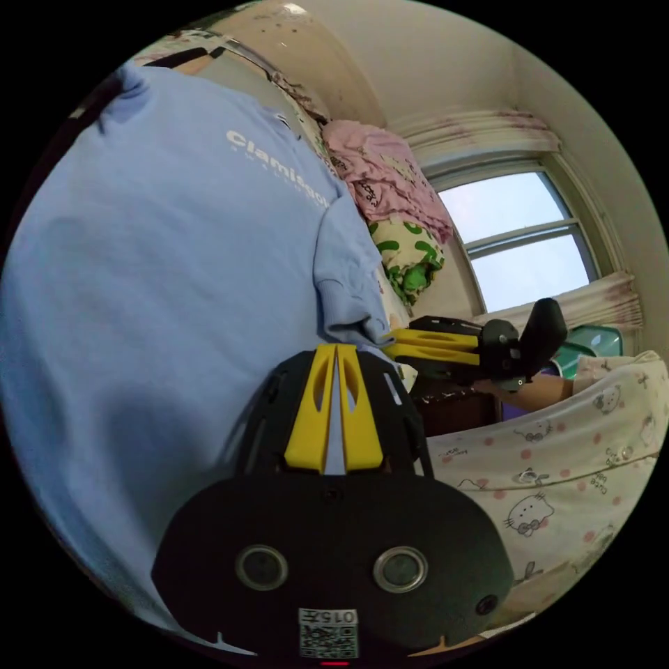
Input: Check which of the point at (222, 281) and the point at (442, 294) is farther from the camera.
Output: The point at (442, 294)
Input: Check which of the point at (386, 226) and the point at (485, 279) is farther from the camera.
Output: The point at (485, 279)
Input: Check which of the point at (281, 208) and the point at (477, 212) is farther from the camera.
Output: The point at (477, 212)
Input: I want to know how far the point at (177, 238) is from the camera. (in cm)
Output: 9.0 cm
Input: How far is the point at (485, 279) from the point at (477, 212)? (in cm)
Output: 69.0 cm
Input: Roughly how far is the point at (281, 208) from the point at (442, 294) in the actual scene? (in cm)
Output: 145.1 cm
